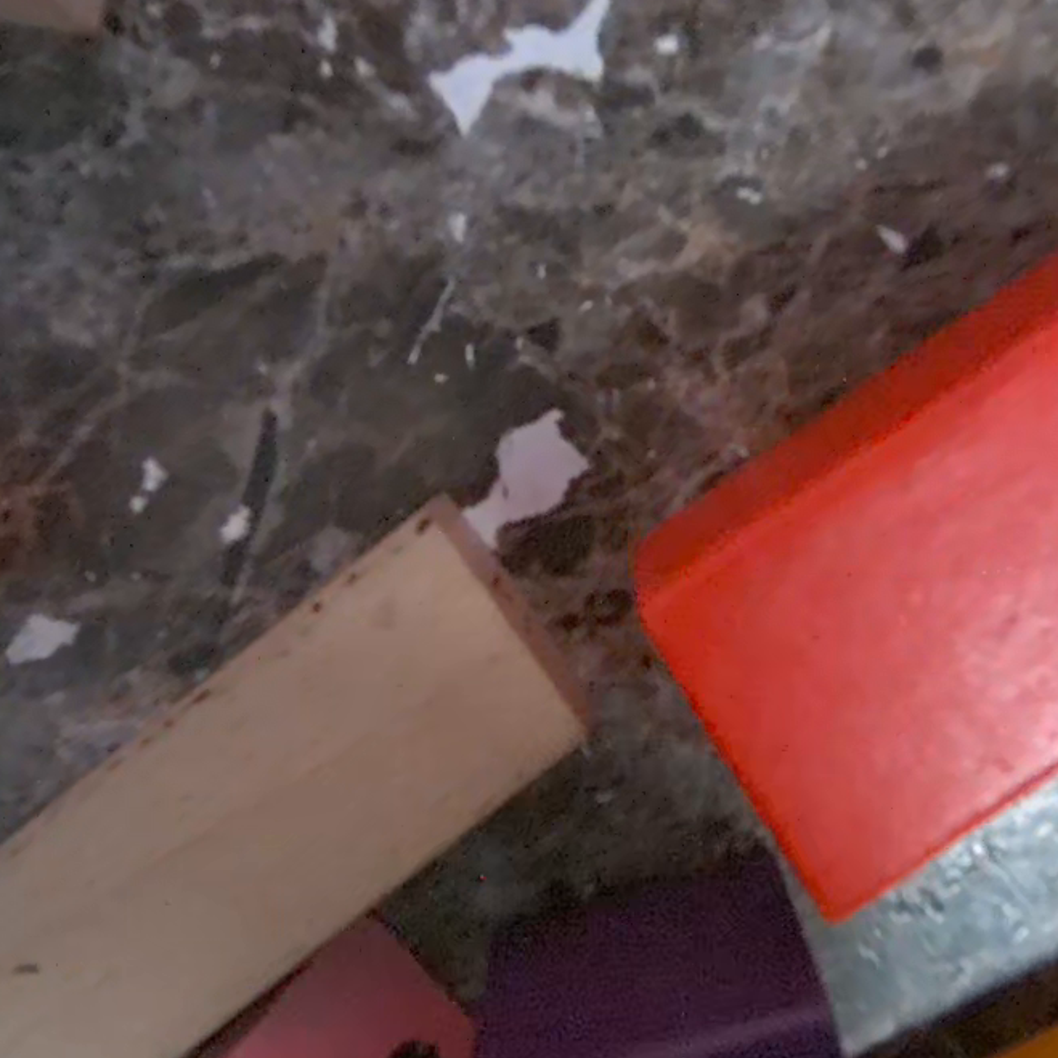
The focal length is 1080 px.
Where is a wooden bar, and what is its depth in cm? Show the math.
Position in the image: (387, 718)
Edge pixels: (101, 768), (273, 985)
Size in pixels = sqrt((273 - 101)**2 + (985 - 768)**2) = 277 px
True size ~ 2.4 cm
Depth = focal length * true size / size in pixels = 1080 * 2.4 / 277 = 9.4 cm
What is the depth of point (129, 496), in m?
0.108
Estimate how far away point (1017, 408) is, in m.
0.081
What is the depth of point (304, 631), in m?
0.095
